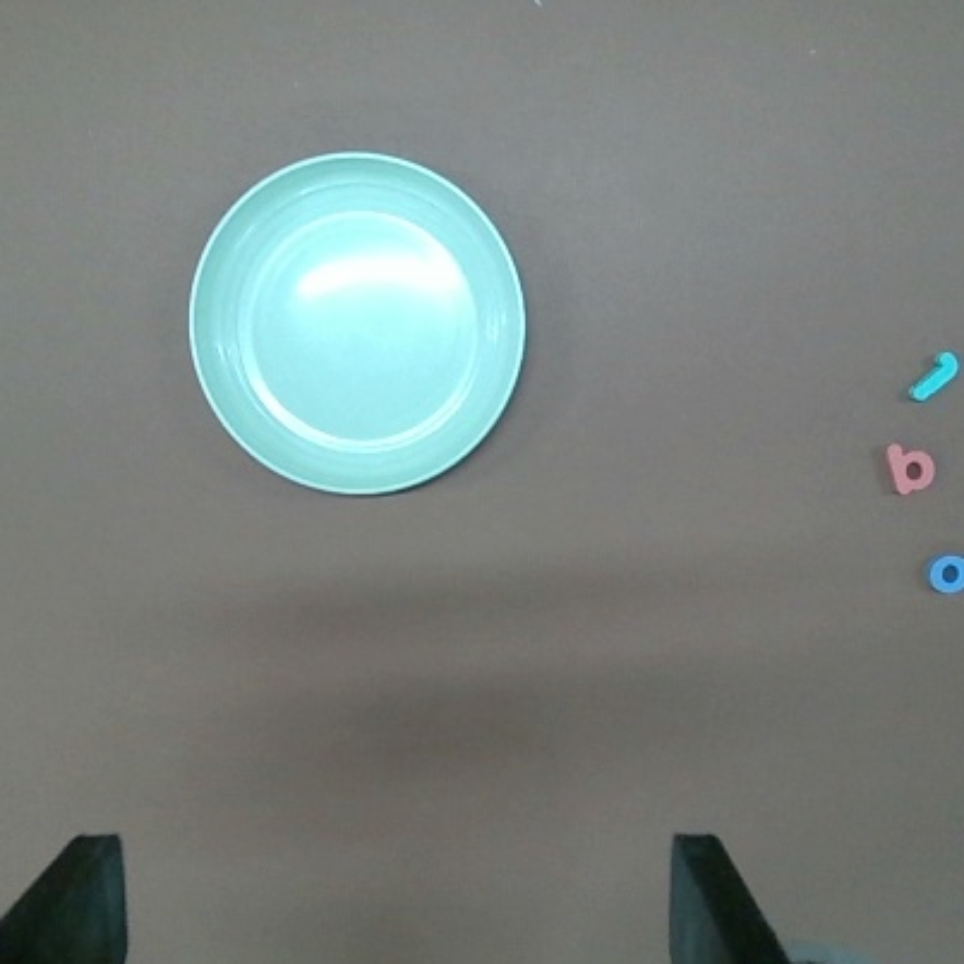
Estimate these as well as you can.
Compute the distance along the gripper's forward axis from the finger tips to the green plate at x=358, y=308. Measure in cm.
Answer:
Roughly 41.0 cm ahead of the tips.
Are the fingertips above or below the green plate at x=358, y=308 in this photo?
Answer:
In the photo, the fingertips are below the green plate at x=358, y=308.
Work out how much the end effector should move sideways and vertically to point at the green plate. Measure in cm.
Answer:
The offset is 5.0 cm to the left and 14.5 cm up.
